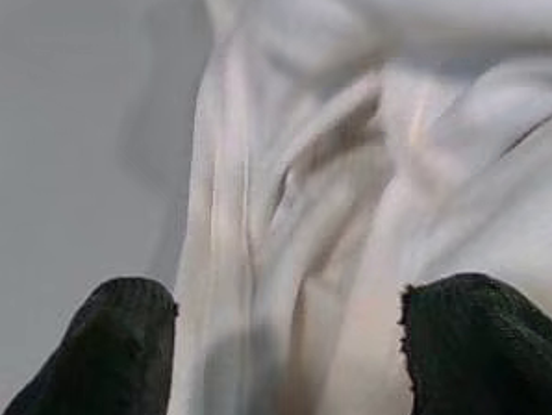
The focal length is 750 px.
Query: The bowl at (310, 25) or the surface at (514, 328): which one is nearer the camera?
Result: Not in frame
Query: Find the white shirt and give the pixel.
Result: (475, 12)
